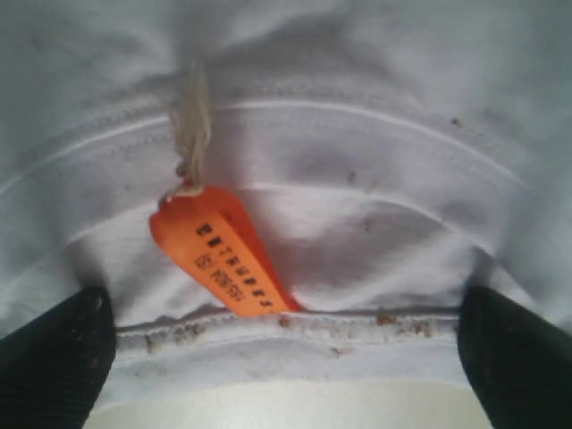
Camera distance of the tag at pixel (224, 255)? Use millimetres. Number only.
92

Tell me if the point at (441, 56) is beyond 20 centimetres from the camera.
Nope

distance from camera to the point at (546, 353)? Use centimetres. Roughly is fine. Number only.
9

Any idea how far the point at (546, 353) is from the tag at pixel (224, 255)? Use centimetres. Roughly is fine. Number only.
7

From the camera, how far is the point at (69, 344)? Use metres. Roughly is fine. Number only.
0.10

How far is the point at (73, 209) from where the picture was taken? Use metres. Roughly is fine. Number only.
0.10

